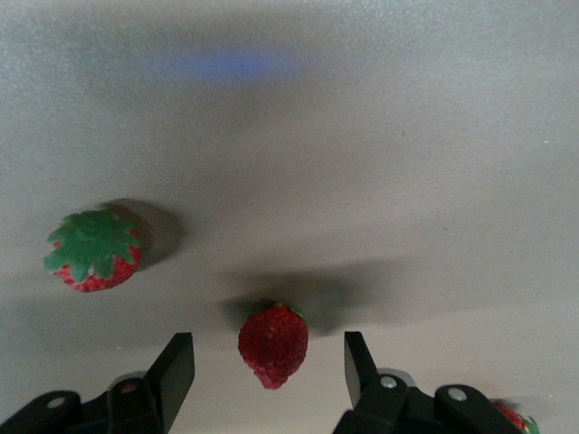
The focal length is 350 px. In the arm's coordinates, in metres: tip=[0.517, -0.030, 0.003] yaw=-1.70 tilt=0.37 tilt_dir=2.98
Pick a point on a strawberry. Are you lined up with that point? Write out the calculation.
Strawberry: at (272, 345)
Where the gripper would land: (268, 345)
Offset right in the picture ≈ 0.002 m
Offset up in the picture ≈ 0.012 m
Picture right, in the arm's axes = (cos(yaw), sin(yaw)) = (cos(-1.70), sin(-1.70)) = (-0.129, -0.992)
Picture up, in the arm's axes = (-sin(yaw), cos(yaw)) = (0.992, -0.129)
Move = offset right × picture right + offset up × picture up = 0.002 × (-0.129, -0.992) + 0.012 × (0.992, -0.129) = (0.012, -0.004) m
Target = tip + move = (0.517, -0.030) + (0.012, -0.004) = (0.529, -0.034) m
Distance to move = √(0.012² + (-0.004)²) = 0.013 m
Lined up (within 0.02 m)? 0.013 < 0.02, so yes
